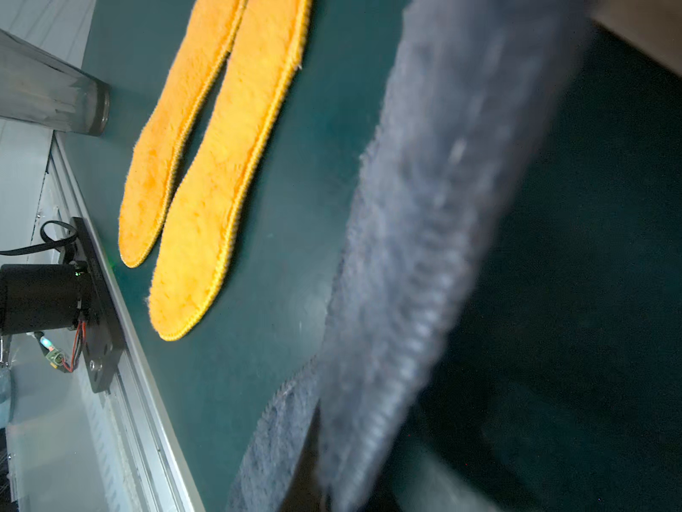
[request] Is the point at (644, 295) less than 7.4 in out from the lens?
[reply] Yes
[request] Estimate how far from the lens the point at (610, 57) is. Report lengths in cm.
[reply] Approx. 8.3 cm
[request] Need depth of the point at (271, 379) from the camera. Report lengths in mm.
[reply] Approx. 151 mm
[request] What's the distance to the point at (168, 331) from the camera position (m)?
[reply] Approx. 0.204 m
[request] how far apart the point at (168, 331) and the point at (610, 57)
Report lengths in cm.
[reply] Approx. 25.6 cm
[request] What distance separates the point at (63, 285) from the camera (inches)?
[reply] Approx. 10.5 in
